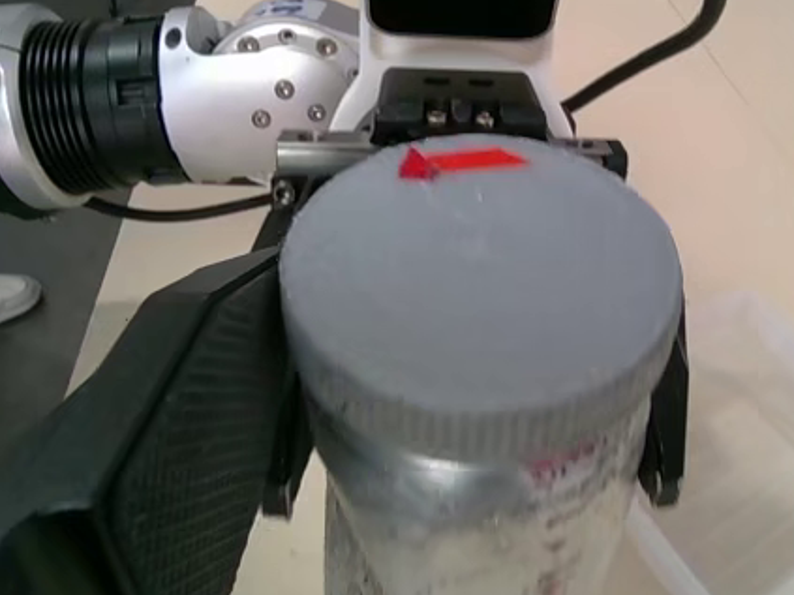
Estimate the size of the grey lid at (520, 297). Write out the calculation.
Physical size ≈ 4.6 cm
Edge pixels: (282, 297), (680, 297)
Size in the image = 680 - 282 = 398 px
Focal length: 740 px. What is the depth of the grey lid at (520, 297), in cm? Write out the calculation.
Depth = focal length * physical size / size in the image = 740 * 4.6 / 398 = 8.6 cm
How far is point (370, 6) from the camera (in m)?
0.162
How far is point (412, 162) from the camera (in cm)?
10.5
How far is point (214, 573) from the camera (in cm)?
7.0
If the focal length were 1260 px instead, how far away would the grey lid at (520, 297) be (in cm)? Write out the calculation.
Depth = focal length * physical size / size in the image = 1260 * 4.6 / 398 = 14.6 cm
